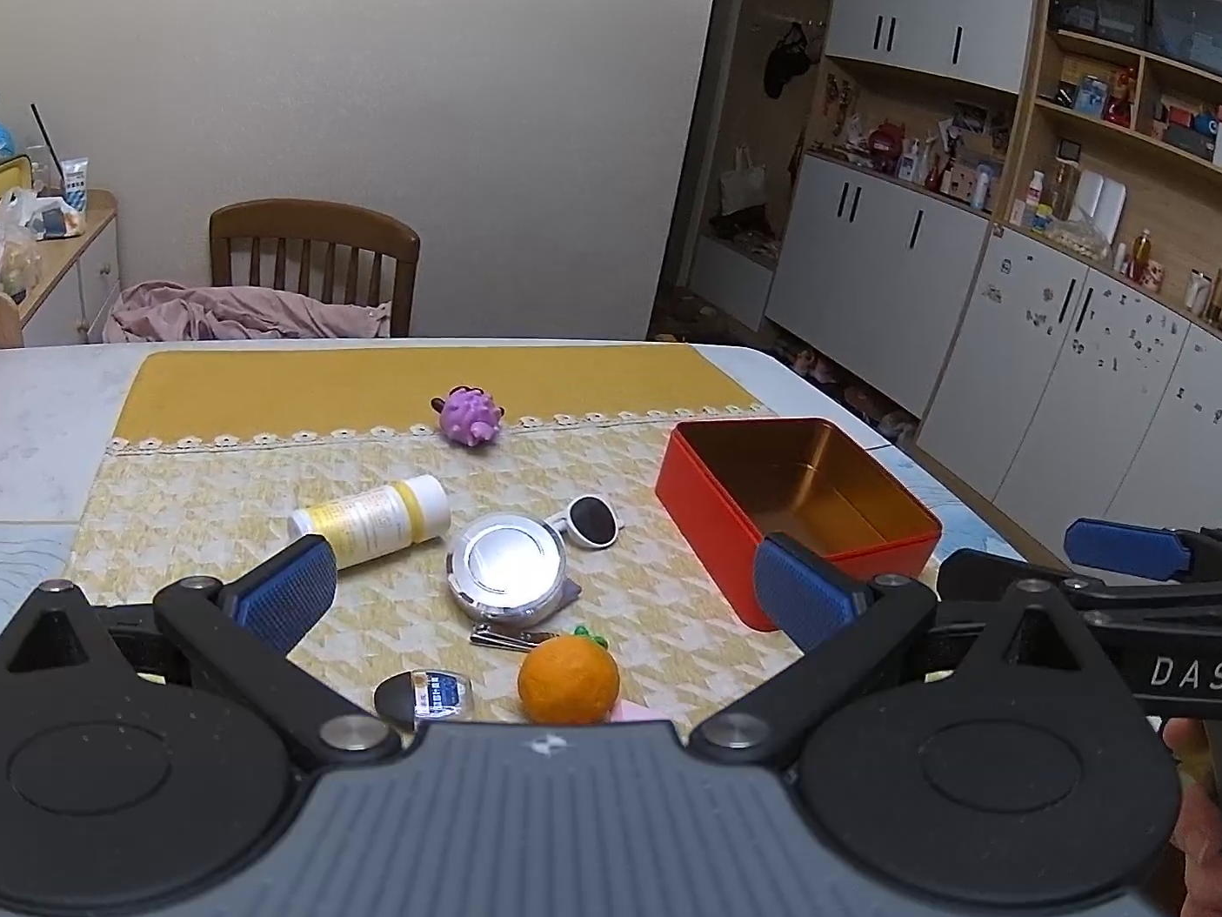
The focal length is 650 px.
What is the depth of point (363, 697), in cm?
32.4
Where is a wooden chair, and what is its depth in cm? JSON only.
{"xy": [314, 267], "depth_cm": 125.5}
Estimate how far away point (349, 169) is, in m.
1.241
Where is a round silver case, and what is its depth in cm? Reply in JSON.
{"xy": [507, 565], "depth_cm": 39.5}
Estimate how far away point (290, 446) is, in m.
0.521
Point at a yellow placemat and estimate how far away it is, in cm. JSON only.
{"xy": [379, 380], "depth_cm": 64.6}
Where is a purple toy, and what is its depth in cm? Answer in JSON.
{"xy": [470, 417], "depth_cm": 54.9}
